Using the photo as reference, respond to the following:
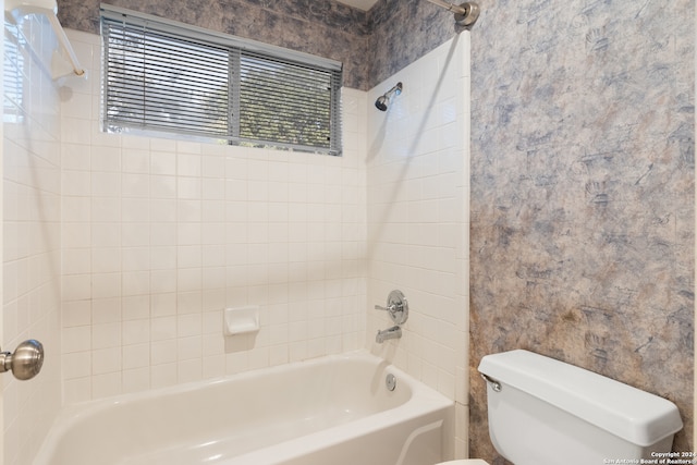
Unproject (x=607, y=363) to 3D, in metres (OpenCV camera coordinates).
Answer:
(0.79, 0.40, 1.08)

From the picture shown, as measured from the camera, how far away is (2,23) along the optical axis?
0.65 metres

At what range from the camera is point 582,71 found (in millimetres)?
1136

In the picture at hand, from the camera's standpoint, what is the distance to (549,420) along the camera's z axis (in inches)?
40.5

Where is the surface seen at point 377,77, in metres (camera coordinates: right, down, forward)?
(0.18, -0.94, 2.14)

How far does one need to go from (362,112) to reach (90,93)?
1.40 meters

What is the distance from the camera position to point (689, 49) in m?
0.90

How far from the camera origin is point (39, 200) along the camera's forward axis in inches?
50.0

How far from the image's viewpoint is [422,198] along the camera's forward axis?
5.86 ft

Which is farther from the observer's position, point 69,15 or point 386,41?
point 386,41

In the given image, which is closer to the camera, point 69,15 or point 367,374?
point 69,15

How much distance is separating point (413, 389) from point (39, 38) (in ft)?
6.78

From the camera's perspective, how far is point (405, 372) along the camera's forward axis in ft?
6.14

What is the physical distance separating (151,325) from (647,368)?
76.1 inches

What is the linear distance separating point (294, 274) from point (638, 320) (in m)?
1.53

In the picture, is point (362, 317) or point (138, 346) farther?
point (362, 317)

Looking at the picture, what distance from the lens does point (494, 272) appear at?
1.43 m

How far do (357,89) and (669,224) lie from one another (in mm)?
1722

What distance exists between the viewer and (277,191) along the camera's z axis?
6.45ft

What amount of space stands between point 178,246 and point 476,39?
65.5 inches

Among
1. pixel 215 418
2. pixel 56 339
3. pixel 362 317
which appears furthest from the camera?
pixel 362 317

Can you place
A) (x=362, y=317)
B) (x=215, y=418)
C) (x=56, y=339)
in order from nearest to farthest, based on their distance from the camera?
(x=56, y=339)
(x=215, y=418)
(x=362, y=317)

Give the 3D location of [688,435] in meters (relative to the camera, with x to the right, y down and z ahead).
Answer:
(0.89, 0.53, 0.92)
